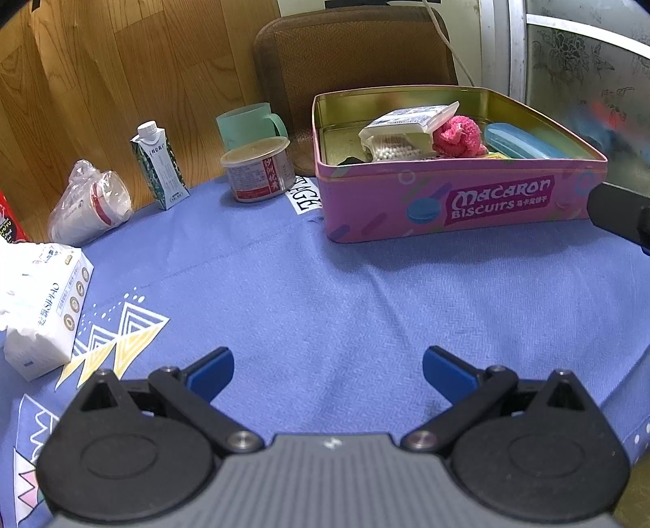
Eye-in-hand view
Q1. What's the depth of the point at (248,390) in this frame?
[1] 99 mm
[2] 299 mm
[3] 172 mm
[4] 521 mm
A1. [3]

Q2. Compute the depth of the point at (513,192) in camera coordinates.
[1] 215 mm
[2] 395 mm
[3] 724 mm
A2. [1]

Q3. Estimate the distance that separates the point at (248,390) and the point at (513,192).
[1] 252 mm
[2] 123 mm
A3. [1]

